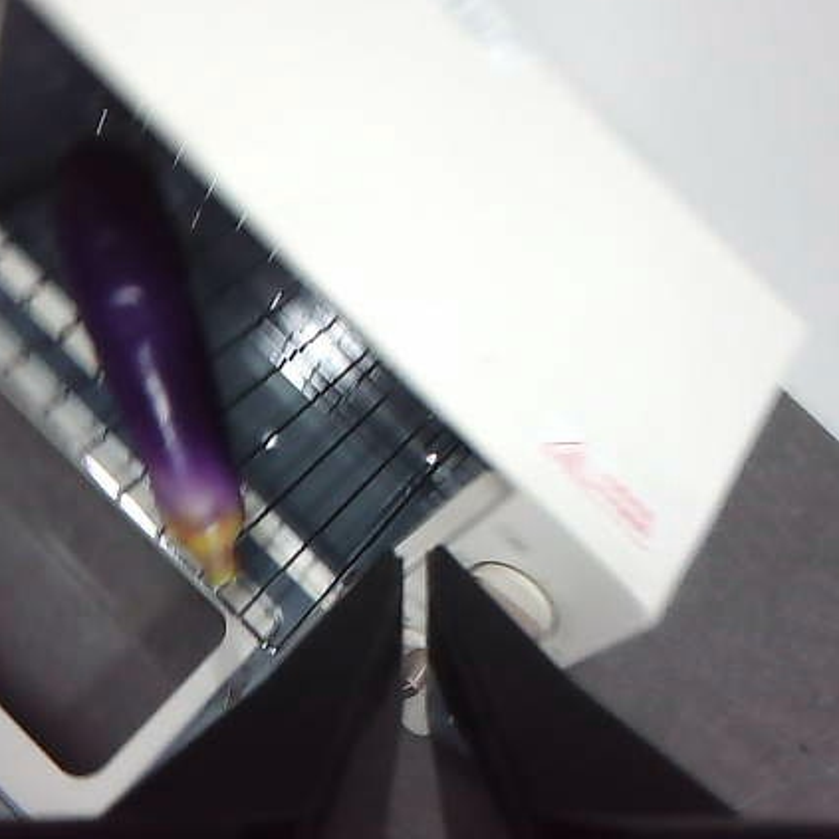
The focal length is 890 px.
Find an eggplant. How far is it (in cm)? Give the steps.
Pixel: (147, 354)
Opposite edges: (84, 144), (229, 579)
Apparent size = √((229 - 84)² + (579 - 144)²) = 459 px
Physical size ≈ 19.4 cm
Depth = focal length · physical size / apparent size = 890 · 19.4 / 459 = 37.6 cm
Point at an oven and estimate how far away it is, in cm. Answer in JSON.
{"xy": [415, 183], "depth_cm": 34.9}
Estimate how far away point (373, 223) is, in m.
0.326
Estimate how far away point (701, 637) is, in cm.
57.7
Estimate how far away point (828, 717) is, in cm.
59.1
